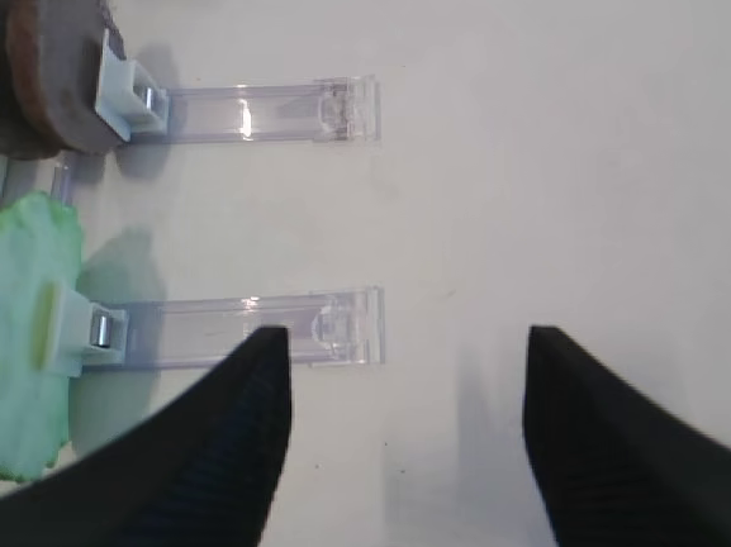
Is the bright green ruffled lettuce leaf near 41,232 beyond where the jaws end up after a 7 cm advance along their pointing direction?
yes

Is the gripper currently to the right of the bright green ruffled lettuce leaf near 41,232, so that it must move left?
yes

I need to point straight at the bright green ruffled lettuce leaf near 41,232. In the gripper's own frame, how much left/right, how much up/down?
left by 15.4 cm, down by 2.6 cm

